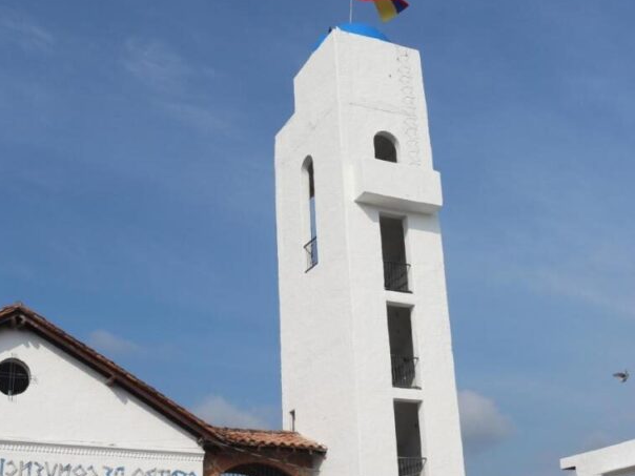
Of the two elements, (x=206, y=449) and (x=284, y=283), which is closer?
(x=206, y=449)

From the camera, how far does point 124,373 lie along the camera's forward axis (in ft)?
67.3

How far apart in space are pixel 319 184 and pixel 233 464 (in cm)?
780

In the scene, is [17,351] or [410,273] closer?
[17,351]

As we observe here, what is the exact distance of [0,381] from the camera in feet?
64.3

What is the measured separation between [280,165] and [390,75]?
4235mm

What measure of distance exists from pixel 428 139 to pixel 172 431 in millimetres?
10390

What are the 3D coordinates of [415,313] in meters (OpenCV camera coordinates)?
(2.47, 1.91, 23.11)

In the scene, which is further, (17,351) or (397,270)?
(397,270)

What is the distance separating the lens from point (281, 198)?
2650 centimetres

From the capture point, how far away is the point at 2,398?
63.4ft

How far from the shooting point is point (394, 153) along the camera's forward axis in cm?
2577

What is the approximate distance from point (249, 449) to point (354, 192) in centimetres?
688

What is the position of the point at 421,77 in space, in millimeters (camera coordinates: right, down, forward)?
(2897, -4527, 25876)

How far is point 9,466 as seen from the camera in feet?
61.6

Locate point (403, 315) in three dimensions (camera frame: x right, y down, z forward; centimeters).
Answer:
(234, 214, 2516)

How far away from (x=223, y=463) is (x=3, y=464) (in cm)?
519

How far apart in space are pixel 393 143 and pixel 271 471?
9.35 m

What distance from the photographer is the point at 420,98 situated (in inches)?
1003

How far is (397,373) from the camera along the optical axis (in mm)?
23511

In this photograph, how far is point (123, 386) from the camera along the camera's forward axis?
68.2 feet
